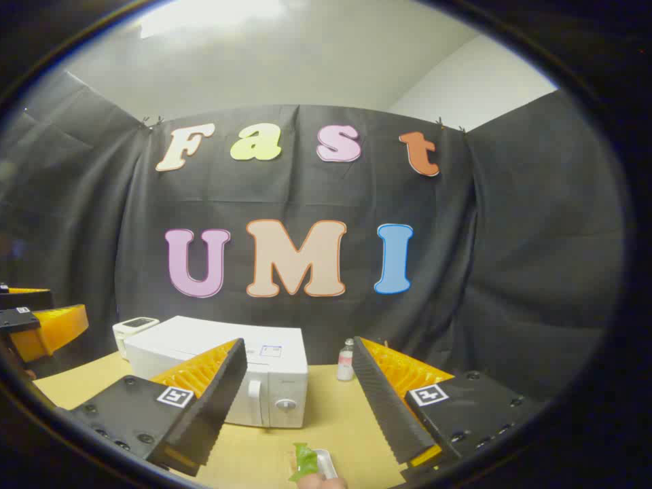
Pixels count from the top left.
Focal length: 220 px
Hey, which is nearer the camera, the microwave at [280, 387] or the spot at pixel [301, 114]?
The microwave at [280, 387]
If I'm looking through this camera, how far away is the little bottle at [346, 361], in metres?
0.634 m
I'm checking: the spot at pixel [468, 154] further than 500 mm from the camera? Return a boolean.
True
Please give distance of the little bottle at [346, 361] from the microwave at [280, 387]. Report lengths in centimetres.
36.4 cm
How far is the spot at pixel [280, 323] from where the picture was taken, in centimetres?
73.5 cm
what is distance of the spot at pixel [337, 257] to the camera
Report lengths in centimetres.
77.2 cm
